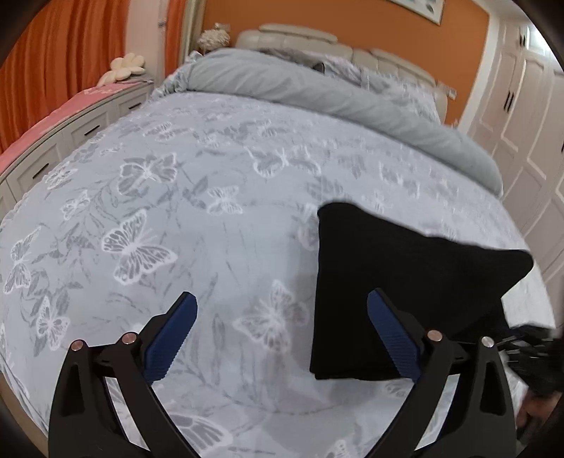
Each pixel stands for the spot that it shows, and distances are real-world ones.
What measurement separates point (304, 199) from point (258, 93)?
0.669 meters

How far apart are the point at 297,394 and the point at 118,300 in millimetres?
209

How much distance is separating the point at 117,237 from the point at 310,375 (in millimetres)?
287

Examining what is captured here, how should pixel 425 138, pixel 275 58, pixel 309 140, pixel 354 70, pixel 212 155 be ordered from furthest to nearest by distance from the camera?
1. pixel 354 70
2. pixel 275 58
3. pixel 425 138
4. pixel 309 140
5. pixel 212 155

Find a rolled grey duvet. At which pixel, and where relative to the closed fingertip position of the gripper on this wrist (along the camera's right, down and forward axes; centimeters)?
[334,95], offset (21.6, -57.1, 60.2)

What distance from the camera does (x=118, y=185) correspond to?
0.300 m

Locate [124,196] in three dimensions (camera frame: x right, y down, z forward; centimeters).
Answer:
(-25.5, -5.4, 28.6)

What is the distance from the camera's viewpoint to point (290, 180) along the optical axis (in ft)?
1.255

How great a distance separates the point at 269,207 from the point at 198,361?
23.0cm

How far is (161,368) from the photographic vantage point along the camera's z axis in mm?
65

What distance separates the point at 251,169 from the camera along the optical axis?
387 millimetres

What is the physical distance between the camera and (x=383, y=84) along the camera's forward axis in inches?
37.66

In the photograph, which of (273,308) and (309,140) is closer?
(273,308)

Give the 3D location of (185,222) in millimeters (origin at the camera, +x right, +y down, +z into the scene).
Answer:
(-130, -10, 276)

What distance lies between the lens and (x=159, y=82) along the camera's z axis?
133.2 cm

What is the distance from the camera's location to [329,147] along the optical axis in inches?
20.52

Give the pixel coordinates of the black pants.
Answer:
(387, 282)

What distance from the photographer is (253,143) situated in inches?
18.18

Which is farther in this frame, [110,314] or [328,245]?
[328,245]

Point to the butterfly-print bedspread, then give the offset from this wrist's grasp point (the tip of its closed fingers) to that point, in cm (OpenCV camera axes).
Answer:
[212,229], offset (-9.0, -3.5, 14.6)
